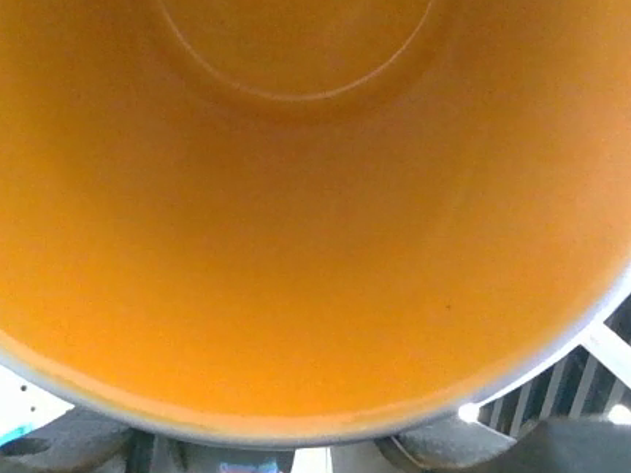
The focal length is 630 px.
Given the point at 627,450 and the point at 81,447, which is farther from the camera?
the point at 81,447

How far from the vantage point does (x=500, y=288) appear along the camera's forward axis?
7.8 centimetres

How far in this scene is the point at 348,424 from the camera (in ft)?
0.230

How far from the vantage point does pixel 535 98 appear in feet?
0.291

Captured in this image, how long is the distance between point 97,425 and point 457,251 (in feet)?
0.175

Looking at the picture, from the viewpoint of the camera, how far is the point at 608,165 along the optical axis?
0.242 ft

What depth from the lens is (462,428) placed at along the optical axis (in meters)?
0.080

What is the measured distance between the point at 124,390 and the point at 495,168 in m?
0.059

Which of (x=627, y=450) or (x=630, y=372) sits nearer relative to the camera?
(x=627, y=450)

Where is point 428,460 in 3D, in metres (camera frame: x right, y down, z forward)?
(0.011, 0.022, 0.063)

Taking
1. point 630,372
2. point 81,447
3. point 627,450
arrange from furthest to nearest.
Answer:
point 630,372 → point 81,447 → point 627,450

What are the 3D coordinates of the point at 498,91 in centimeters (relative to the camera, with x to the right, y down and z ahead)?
(2.8, -2.2, 9.8)

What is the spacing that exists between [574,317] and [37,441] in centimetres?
6.3

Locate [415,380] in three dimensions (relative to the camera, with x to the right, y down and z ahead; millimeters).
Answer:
(11, 16, 72)

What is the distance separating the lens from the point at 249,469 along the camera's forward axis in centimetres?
10.3

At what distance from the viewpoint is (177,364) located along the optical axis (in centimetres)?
7.4

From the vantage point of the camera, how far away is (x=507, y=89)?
3.76 inches

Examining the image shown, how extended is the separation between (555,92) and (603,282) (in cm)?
2.9

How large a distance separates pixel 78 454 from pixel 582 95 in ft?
0.238

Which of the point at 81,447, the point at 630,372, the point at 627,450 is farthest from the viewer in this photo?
the point at 630,372

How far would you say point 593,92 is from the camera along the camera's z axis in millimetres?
79
